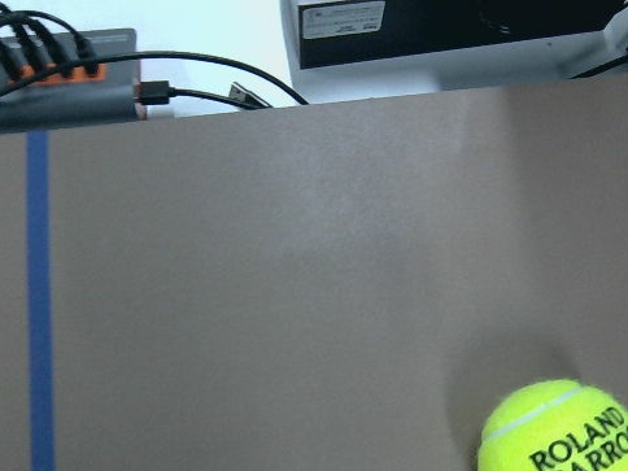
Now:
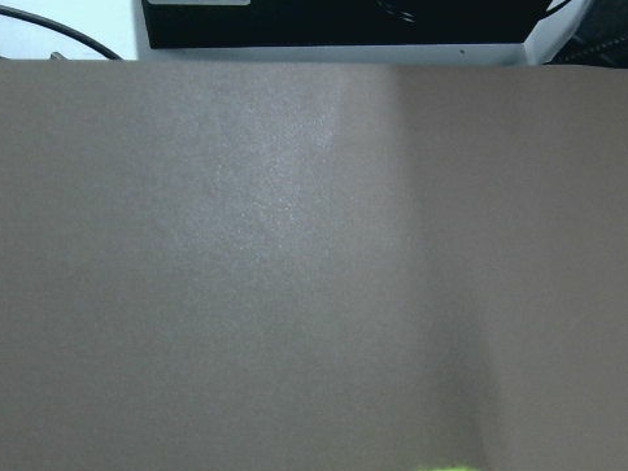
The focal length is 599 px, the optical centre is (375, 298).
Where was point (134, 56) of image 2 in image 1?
[289, 76]
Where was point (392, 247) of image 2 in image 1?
[508, 227]
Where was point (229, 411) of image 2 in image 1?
[402, 346]
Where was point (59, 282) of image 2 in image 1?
[287, 263]
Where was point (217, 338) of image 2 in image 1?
[391, 297]
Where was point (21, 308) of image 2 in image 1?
[266, 282]
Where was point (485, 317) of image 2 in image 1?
[579, 275]
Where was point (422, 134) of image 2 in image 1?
[527, 139]
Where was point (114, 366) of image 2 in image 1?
[327, 318]
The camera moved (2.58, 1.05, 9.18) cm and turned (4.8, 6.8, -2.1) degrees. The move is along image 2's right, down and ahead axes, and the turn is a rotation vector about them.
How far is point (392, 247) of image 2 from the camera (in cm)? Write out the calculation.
Same point in image 1: (508, 227)
Lens distortion: small
With the camera's turn undone = (508, 227) rotated by (-4.8, -6.8, 2.1) degrees = (436, 282)
Parallax in x = 436 - 392 = 44 px
Pixels from centre = 436 - 375 = 61 px
Depth = (focal length * move right - pixels from centre * move ahead) / parallax = (599 * 2.58 - 61 * 9.18) / 44 = (1545.42 - 559.98) / 44 = 985.44 / 44 = 22.4 cm
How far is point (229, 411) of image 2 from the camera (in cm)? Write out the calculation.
Same point in image 1: (402, 346)
Lens distortion: small
With the camera's turn undone = (402, 346) rotated by (-4.8, -6.8, 2.1) degrees = (328, 397)
Parallax in x = 328 - 229 = 99 px
Pixels from centre = 328 - 375 = -47 px
Depth = (focal length * move right - pixels from centre * move ahead) / parallax = (599 * 2.58 - (-47) * 9.18) / 99 = (1545.42 - (-431.46)) / 99 = 1976.88 / 99 = 20.0 cm
